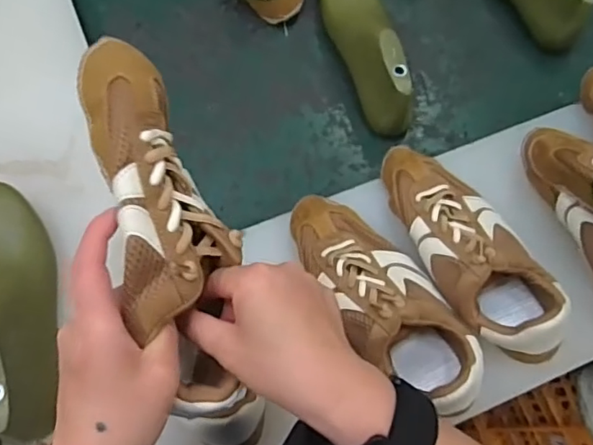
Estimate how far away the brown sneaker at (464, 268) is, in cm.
52.5
